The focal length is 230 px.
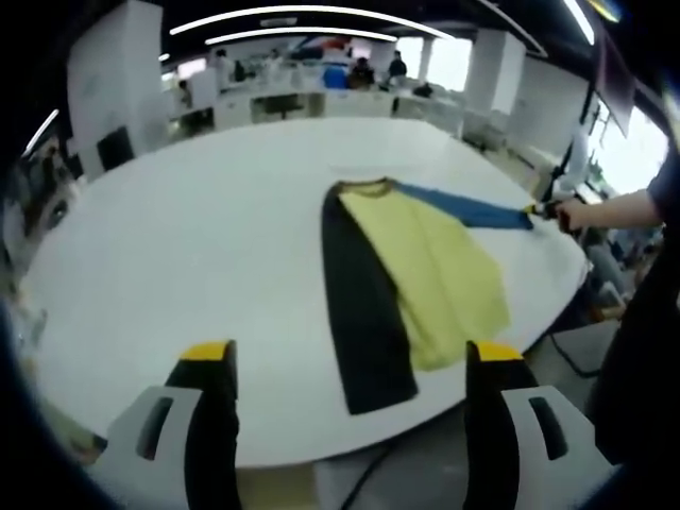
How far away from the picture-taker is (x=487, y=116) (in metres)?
2.591

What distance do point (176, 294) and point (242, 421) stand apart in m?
0.228

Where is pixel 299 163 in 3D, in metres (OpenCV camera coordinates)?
(-0.145, -0.245, 0.611)

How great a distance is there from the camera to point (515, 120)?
3.453 meters

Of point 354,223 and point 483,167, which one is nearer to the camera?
point 354,223

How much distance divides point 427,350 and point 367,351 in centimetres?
8.2

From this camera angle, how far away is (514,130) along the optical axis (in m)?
3.597

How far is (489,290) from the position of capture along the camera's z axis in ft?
1.129

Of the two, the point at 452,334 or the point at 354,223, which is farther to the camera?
the point at 354,223

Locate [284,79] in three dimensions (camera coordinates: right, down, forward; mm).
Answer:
(-660, -1712, 1756)

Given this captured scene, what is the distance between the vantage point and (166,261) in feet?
1.075

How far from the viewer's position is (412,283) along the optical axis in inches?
13.03

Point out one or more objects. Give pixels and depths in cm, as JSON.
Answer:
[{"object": "blue sleeve", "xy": [468, 209], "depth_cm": 51.8}, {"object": "round white table", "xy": [191, 223], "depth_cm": 40.4}, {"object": "black sleeve", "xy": [361, 308], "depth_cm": 30.7}]

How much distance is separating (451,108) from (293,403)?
273.3cm

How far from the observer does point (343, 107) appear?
6.923ft

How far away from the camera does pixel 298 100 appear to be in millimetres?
2679

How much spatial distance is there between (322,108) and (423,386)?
2.592 meters

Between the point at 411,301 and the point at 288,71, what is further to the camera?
the point at 288,71
